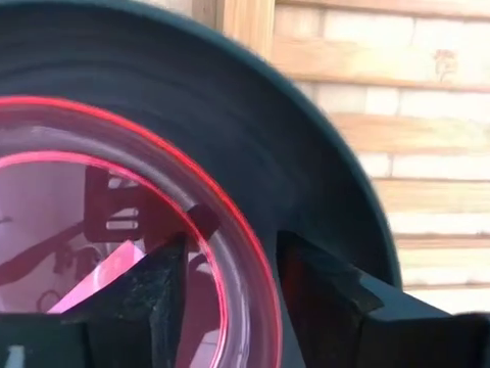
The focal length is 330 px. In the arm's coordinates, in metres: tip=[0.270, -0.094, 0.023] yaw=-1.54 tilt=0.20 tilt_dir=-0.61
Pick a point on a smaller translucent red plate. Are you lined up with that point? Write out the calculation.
Smaller translucent red plate: at (65, 219)
Going straight down, the gripper lands at: (236, 238)
Error right in the picture ≈ -0.057 m
Error up in the picture ≈ 0.007 m
Picture right, in the arm's axes = (cos(yaw), sin(yaw)) = (cos(-1.54), sin(-1.54)) = (0.031, -1.000)
Picture up, in the arm's axes = (-sin(yaw), cos(yaw)) = (1.000, 0.031)
Move = error right × picture right + error up × picture up = -0.057 × (0.031, -1.000) + 0.007 × (1.000, 0.031) = (0.005, 0.057) m
Goal = tip + move = (0.270, -0.094) + (0.005, 0.057) = (0.275, -0.037) m
Length of the move = √(0.005² + 0.057²) = 0.057 m
Lined up (within 0.02 m)? 0.057 ≥ 0.02, so no
